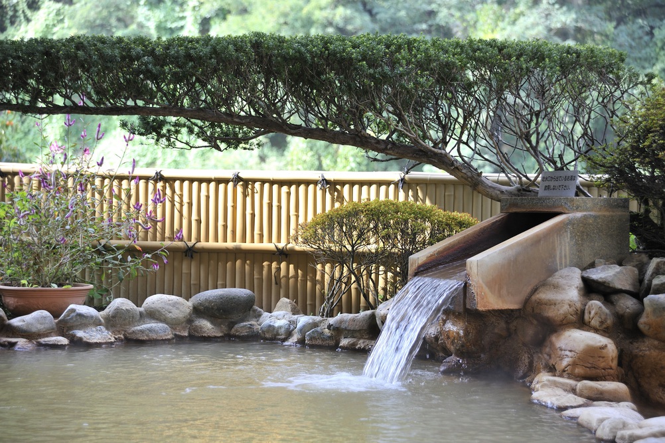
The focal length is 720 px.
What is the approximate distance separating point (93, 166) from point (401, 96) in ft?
13.5

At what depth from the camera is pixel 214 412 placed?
4.52m

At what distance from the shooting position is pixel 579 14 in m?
19.1

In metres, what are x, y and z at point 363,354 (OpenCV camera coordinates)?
(0.29, 1.25, 6.77)

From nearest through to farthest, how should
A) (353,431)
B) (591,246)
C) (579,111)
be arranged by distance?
(353,431) → (591,246) → (579,111)

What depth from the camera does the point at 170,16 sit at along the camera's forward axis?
20656mm

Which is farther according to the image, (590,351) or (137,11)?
(137,11)

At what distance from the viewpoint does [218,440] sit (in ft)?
13.0

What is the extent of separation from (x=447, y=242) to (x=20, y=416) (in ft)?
11.9

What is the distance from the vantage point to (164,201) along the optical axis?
891 cm

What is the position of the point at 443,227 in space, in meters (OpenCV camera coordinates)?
(1.11, 0.06, 7.18)

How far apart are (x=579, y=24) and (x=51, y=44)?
1563 cm

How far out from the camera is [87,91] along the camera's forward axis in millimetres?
6652

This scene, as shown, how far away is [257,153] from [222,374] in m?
15.1

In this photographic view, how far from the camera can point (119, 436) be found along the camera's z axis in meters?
3.95

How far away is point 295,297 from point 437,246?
9.45 ft

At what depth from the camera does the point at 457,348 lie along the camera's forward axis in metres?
5.84

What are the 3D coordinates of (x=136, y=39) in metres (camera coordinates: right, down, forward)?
(-1.78, -1.65, 6.49)

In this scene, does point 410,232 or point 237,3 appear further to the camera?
point 237,3

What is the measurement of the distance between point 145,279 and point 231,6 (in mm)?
13342

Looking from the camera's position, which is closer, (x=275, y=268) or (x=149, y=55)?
(x=149, y=55)

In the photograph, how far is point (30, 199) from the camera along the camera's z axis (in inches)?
304

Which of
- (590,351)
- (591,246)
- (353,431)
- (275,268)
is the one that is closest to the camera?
(353,431)
